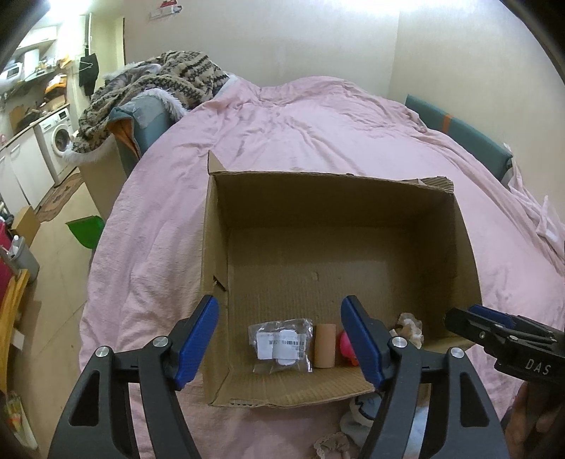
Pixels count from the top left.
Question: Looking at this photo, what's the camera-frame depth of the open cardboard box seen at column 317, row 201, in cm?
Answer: 22.3 cm

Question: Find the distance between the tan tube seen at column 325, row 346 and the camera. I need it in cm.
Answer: 21.4 cm

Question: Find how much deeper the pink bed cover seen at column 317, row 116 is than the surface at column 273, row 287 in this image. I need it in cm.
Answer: 68.0 cm

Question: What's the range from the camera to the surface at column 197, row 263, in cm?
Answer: 28.3 cm

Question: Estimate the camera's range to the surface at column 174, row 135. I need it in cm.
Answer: 44.8 cm

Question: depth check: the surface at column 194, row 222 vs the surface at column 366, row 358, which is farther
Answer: the surface at column 194, row 222

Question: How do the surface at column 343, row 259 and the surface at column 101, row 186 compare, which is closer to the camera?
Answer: the surface at column 343, row 259

